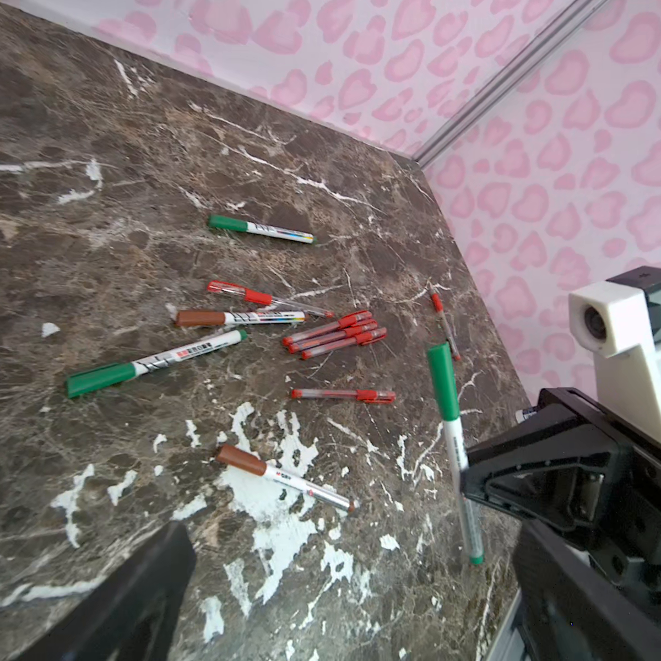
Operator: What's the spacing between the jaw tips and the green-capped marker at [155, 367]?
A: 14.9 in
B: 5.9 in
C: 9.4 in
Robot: C: 9.4 in
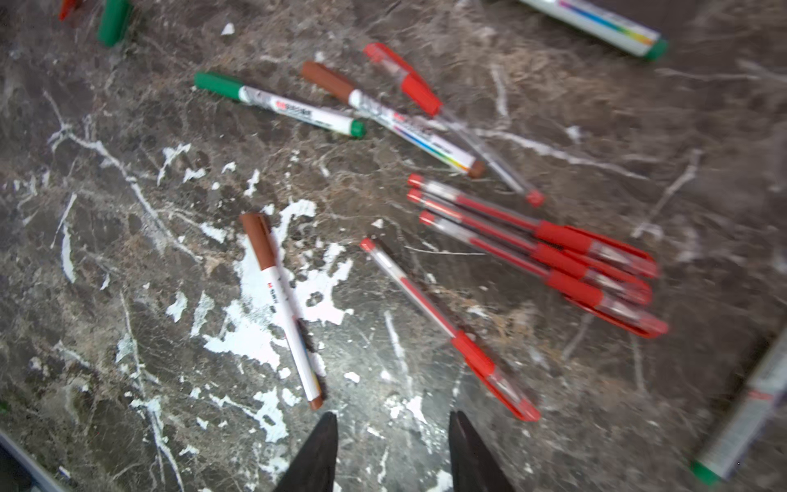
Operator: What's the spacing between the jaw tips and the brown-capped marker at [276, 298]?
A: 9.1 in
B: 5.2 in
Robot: B: 5.2 in
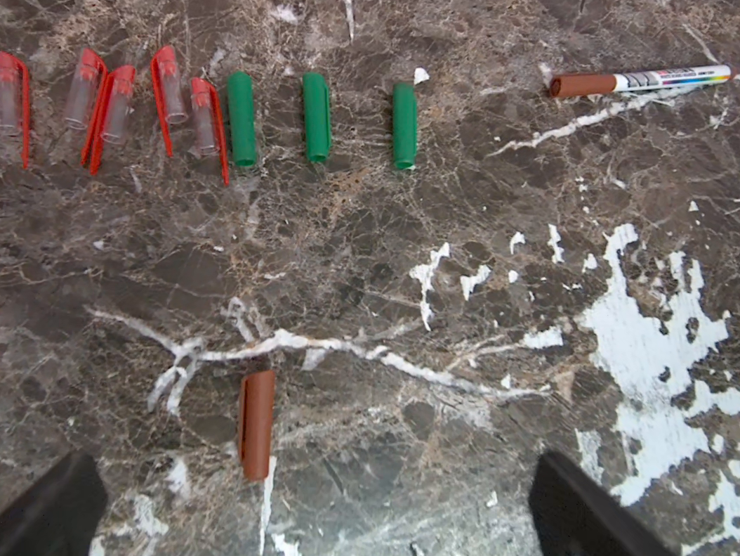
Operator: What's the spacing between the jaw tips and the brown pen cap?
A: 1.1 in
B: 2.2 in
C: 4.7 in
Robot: C: 4.7 in
